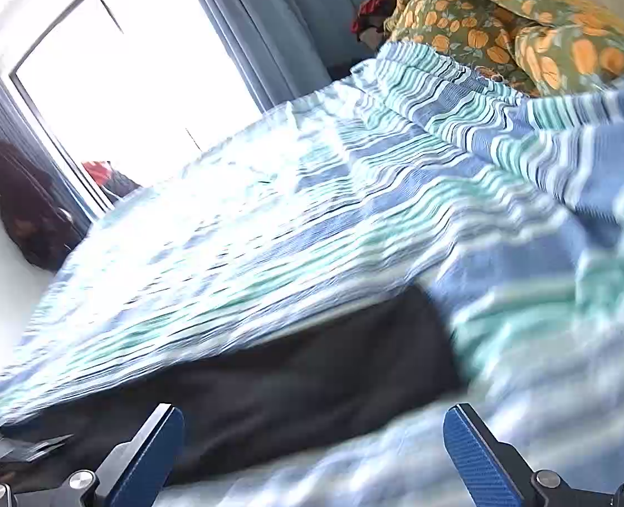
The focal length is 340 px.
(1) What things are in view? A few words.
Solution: Bed, bedspread, pillows, black cloth, window, curtains, gripper
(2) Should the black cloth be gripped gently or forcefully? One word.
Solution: Gently
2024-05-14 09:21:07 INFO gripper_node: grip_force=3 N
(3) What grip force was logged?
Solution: 3 N
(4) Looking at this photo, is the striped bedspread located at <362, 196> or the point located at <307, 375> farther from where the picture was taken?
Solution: striped bedspread
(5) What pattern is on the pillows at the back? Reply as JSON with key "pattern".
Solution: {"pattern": "orange pumpkin-like shapes"}
